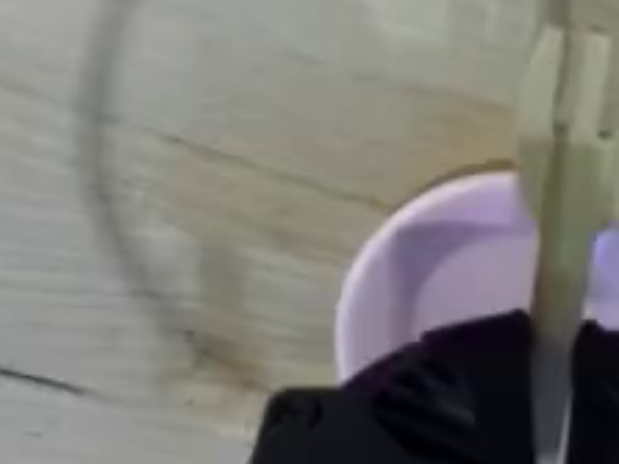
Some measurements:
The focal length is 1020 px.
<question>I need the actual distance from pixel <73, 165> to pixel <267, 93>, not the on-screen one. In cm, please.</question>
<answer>~4.7 cm</answer>
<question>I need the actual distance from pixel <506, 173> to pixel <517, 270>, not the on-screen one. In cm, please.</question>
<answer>~2.5 cm</answer>
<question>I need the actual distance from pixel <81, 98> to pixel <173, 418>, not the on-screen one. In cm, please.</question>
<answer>~7.8 cm</answer>
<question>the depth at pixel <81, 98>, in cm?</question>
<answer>~24.0 cm</answer>
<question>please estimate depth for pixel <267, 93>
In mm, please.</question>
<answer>~232 mm</answer>
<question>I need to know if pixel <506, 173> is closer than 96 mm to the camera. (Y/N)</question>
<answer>N</answer>
